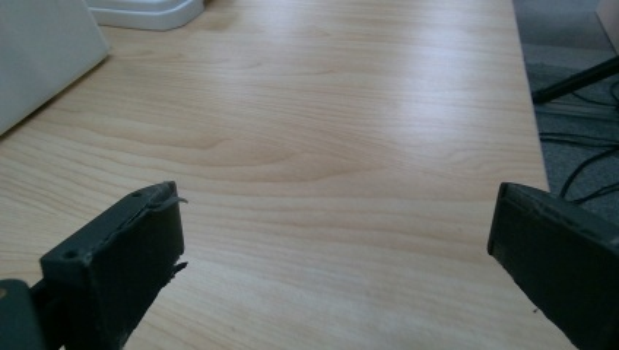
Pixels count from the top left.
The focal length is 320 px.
### quick q: the bin at (x=35, y=60) under 40 cm from the cam? Yes or no?
Yes.

### how far away is the bin at (x=35, y=60) from the spot at pixel (x=43, y=188)
Round it. Tell me briefly.
Looks like 11 cm.

### What distance separates the spot at pixel (x=72, y=51) from the camera? Round it. Tell me briefly.
It's roughly 27 cm from the lens.

### Which is further off, the spot at pixel (x=108, y=48) or the spot at pixel (x=194, y=156)? Tell me briefly.
I'd go with the spot at pixel (x=108, y=48).

### Which one's nearer, the spot at pixel (x=612, y=166) or the spot at pixel (x=25, y=216)? Tell me briefly.
I'd say the spot at pixel (x=25, y=216).

### distance from camera to the spot at pixel (x=43, y=188)? Round it. Tell me briefly.
Somewhere near 20 cm.

### If you measured straight from the spot at pixel (x=108, y=48) to the spot at pixel (x=194, y=156) with a ruler, what would you get? Round it. Tell me briefly.
It comes to 18 cm.

